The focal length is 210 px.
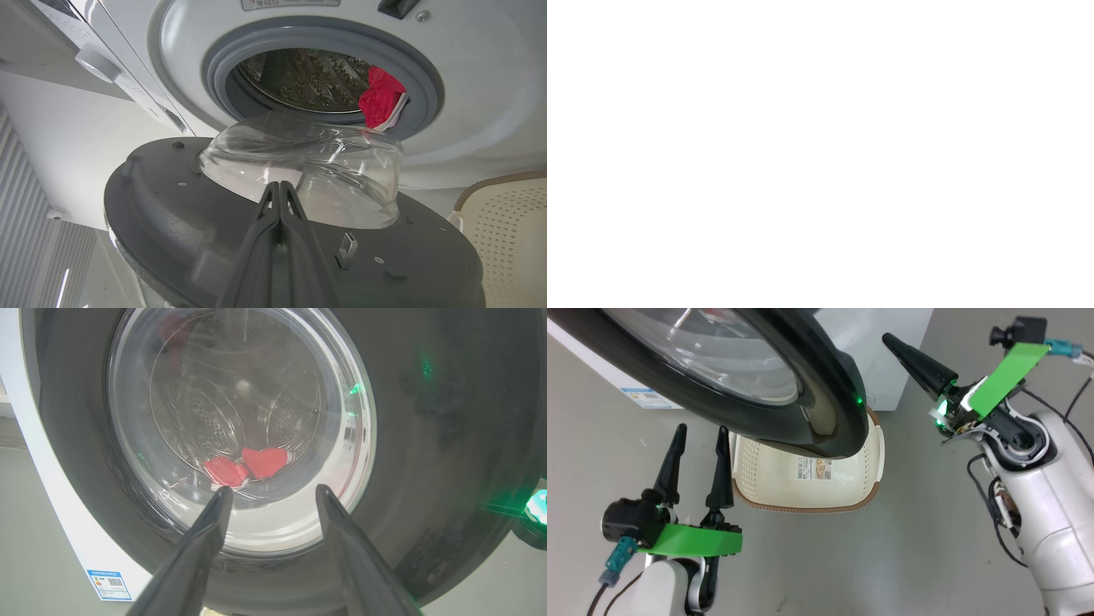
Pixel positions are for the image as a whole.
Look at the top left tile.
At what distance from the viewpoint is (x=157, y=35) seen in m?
0.211

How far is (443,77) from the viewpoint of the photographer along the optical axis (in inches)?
7.36

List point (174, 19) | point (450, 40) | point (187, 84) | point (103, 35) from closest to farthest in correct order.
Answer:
point (450, 40) → point (174, 19) → point (103, 35) → point (187, 84)

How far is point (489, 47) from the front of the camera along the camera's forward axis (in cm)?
14.6

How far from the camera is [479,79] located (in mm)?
178

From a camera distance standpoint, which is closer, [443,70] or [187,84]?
[443,70]

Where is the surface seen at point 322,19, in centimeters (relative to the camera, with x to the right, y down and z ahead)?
(4.1, -10.7, 16.6)

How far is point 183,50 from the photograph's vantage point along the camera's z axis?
0.785ft

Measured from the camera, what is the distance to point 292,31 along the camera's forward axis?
184mm

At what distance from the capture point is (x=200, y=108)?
384 millimetres

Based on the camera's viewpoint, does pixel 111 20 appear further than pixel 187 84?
No

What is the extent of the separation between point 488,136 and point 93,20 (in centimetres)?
47.4

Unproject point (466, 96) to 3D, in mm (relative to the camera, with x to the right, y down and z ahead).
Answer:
(196, -56, 203)

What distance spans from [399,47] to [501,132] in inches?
7.59

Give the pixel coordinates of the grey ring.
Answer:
(222, 77)

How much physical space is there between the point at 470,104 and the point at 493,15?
0.116 m

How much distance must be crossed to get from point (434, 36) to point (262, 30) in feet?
0.458

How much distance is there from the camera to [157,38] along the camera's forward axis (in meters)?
0.216
